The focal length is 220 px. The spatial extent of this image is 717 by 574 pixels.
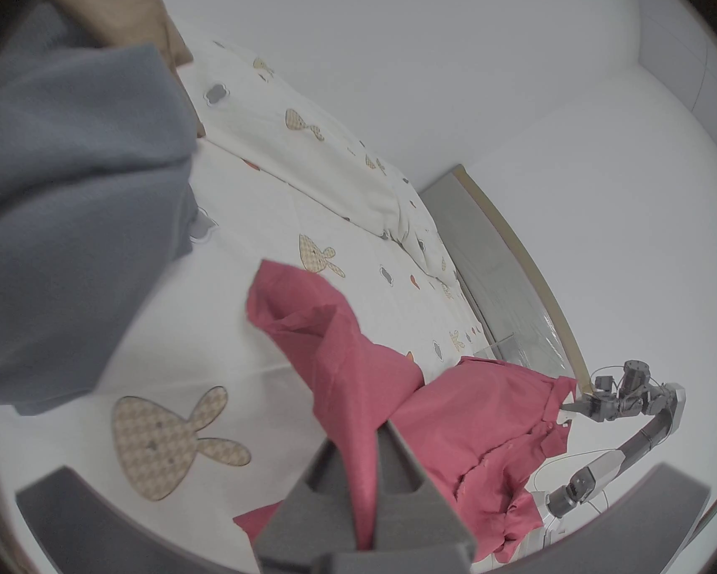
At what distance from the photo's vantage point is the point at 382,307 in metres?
0.352

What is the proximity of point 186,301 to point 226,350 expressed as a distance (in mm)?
47

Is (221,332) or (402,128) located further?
(402,128)

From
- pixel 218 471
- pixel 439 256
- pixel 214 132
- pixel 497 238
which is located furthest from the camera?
pixel 497 238

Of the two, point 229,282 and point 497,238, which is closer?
point 229,282

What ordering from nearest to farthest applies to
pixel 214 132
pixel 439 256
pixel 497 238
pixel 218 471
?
pixel 218 471 → pixel 214 132 → pixel 439 256 → pixel 497 238

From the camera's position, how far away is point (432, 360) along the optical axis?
15.44 inches

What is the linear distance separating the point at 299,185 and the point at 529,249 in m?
1.237

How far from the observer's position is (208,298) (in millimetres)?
149

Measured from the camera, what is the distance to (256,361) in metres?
0.154

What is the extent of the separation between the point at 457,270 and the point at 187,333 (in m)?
1.242

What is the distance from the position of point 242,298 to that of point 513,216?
4.634 feet

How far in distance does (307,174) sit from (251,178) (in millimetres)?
115

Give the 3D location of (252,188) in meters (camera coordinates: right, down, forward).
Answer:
(-0.142, -0.133, 0.261)

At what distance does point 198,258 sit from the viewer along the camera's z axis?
0.158 metres

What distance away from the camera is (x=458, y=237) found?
116.1 centimetres

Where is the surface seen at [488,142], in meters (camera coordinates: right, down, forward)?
(0.802, -0.912, 1.078)

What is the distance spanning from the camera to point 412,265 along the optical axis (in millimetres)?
606

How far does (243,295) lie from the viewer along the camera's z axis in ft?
0.575

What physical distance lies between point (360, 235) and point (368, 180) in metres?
0.124

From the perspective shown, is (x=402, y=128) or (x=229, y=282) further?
(x=402, y=128)

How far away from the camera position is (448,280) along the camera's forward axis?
755mm

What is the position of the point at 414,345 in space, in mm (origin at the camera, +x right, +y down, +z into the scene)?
(98, 102, 367)
